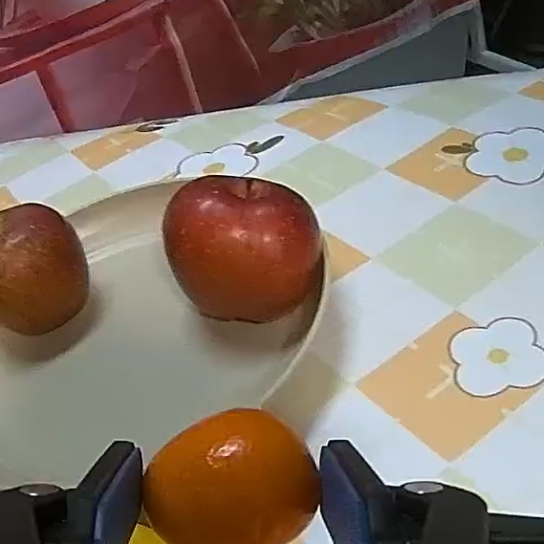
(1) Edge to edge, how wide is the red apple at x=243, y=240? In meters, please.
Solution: Just about 0.065 meters.
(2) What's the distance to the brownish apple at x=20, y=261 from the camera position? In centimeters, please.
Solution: Roughly 31.7 centimeters from the viewpoint.
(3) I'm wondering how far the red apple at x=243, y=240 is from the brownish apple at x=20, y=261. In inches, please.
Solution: Roughly 4.2 inches in a straight line.
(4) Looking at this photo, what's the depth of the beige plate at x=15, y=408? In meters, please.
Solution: About 0.316 meters from the camera.
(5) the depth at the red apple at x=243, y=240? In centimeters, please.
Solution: I'd estimate 27.9 centimeters.
